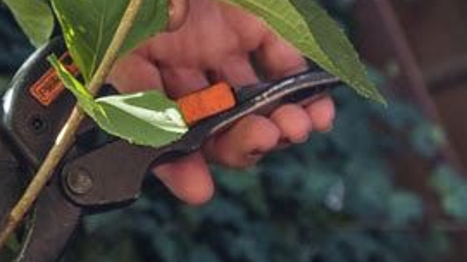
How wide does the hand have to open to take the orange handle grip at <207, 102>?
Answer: ~1.3 centimetres
